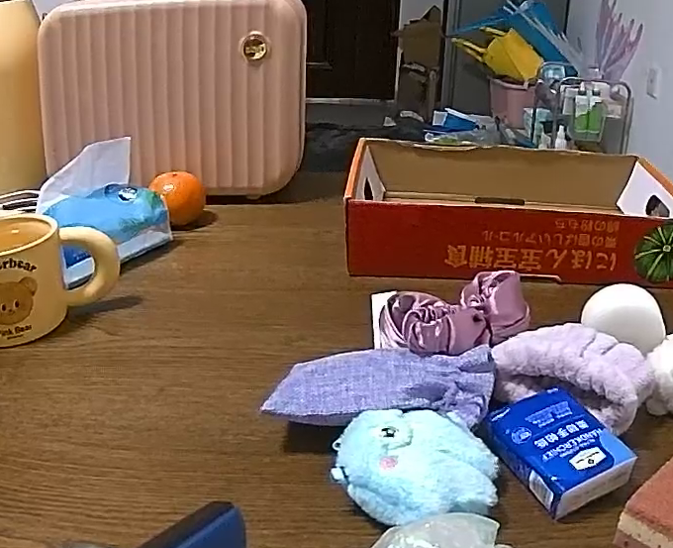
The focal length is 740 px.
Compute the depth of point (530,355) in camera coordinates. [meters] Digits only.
0.447
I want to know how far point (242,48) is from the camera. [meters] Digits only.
0.770
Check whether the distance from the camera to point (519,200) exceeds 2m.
no
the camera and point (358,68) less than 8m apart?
yes
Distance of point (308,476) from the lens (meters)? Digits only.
0.416
